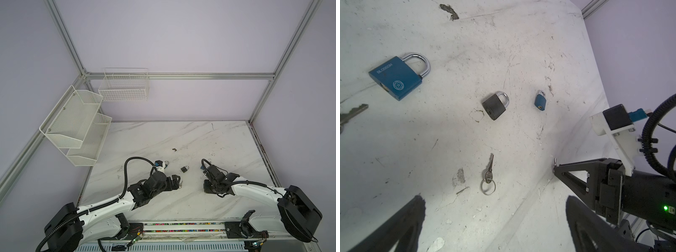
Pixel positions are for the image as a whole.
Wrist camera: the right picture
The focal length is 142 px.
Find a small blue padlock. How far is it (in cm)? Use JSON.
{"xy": [540, 102], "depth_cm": 29.7}
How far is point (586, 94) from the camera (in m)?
0.450
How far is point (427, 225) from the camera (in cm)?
15.5
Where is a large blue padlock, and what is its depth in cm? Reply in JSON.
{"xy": [398, 76], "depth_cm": 16.0}
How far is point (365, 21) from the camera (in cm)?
16.8
